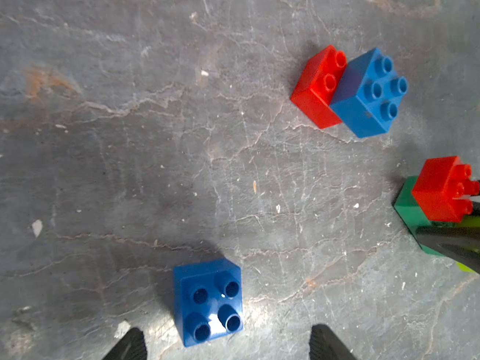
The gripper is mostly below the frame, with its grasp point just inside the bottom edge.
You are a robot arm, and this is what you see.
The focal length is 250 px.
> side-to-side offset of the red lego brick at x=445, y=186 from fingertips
Right 14.8 cm
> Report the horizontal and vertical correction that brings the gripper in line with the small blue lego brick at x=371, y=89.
Right 7.7 cm; up 7.9 cm
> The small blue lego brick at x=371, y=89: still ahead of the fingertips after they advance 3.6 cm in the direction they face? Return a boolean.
True
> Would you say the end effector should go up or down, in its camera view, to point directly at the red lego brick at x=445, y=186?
Up
